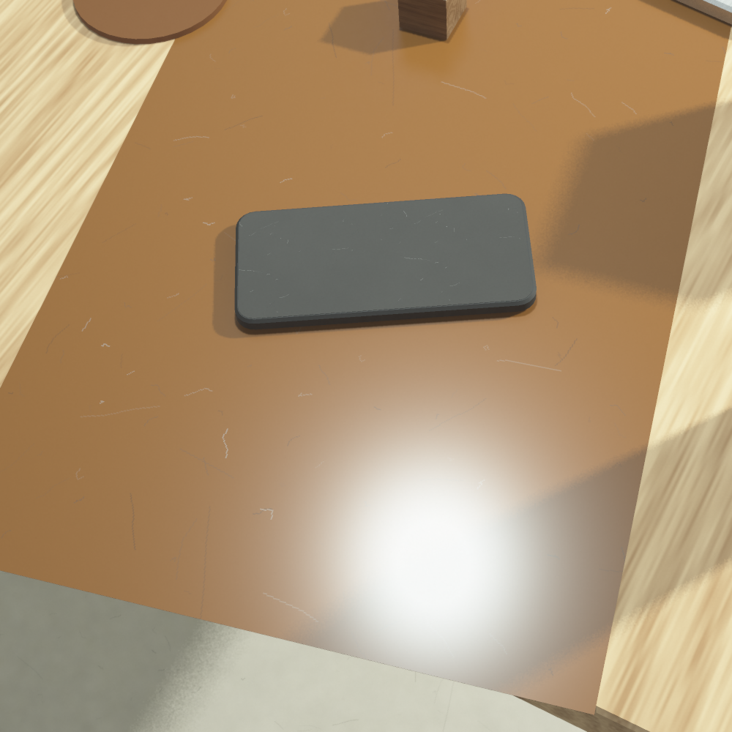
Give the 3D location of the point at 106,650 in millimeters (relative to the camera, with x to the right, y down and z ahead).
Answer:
(-277, 304, 1507)

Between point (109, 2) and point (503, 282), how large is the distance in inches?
12.33

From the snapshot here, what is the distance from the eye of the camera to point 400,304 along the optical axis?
691 mm

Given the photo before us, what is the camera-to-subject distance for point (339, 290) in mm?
698

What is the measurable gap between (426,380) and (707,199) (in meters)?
0.18

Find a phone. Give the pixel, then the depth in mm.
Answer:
[383,262], 707 mm

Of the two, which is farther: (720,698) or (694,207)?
(694,207)

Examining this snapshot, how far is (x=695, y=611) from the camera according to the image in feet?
1.97

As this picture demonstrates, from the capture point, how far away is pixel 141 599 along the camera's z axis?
62.0cm

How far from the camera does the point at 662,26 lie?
0.80m

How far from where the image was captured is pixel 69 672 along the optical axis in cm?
149.6

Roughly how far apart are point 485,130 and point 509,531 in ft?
0.80

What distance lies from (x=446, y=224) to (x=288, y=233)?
8.1cm

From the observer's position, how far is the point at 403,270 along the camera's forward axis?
0.70 meters

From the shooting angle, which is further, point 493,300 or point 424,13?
point 424,13

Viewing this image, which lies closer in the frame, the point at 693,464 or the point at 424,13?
the point at 693,464

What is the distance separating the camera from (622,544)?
24.43 inches

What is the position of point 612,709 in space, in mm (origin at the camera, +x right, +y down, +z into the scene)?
(101, 141, 579)
